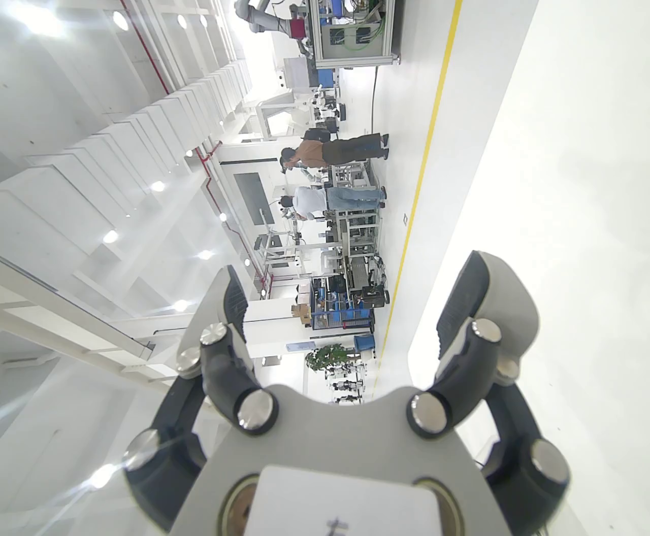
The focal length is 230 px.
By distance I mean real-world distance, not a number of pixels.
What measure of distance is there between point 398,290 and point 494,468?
351.2cm

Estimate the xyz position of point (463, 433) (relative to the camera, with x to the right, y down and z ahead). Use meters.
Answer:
(0.238, 0.364, 0.452)

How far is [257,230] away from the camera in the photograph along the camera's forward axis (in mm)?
6594

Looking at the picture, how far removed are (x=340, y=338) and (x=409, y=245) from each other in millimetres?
3783

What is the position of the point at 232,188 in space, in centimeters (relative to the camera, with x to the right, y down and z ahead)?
(-296.7, -164.6, 595.7)

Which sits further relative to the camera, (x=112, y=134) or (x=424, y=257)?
(x=112, y=134)

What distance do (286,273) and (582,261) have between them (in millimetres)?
6590

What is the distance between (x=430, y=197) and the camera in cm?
213.8

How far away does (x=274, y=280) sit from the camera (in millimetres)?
6581

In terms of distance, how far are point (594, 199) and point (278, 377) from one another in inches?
291.98

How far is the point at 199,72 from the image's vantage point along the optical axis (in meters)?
4.490

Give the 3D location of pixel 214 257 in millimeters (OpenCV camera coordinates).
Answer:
(-3226, 155, 5570)

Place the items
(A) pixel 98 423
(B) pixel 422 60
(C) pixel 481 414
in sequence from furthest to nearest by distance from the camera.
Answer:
(A) pixel 98 423 > (B) pixel 422 60 > (C) pixel 481 414

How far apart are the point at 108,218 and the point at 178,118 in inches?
73.88

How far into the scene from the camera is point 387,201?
3742mm

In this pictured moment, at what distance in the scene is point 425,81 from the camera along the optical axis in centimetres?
199.8

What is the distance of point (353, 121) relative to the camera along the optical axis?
4.632 metres

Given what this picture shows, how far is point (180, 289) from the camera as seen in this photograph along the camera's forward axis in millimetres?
4727

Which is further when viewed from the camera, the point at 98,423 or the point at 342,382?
the point at 342,382

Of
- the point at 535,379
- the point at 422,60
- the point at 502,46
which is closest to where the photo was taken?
the point at 535,379

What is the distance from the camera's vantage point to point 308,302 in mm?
5329

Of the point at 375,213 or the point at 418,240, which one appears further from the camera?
the point at 375,213

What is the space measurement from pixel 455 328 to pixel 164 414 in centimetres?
10.1
